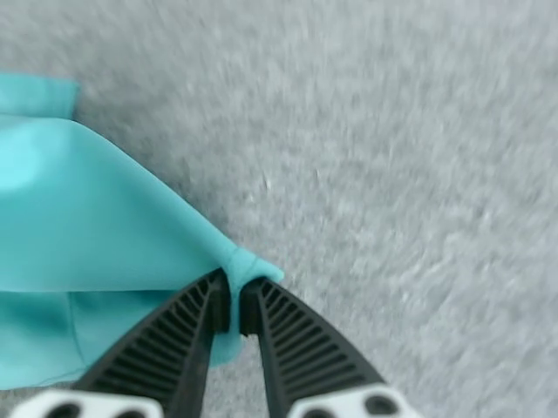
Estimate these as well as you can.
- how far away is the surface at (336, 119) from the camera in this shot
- about 9.8 in
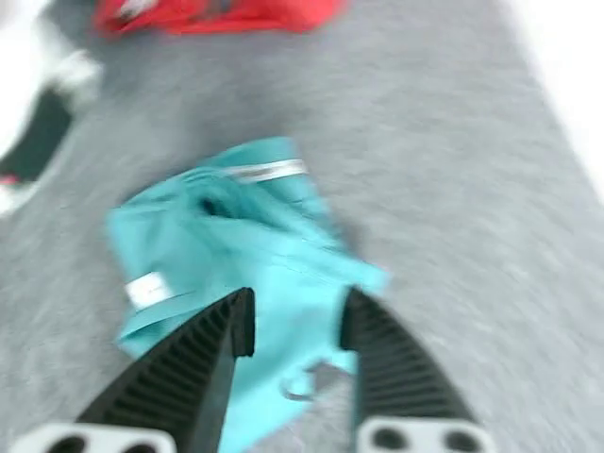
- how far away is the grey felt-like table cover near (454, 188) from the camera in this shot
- about 14.1 in
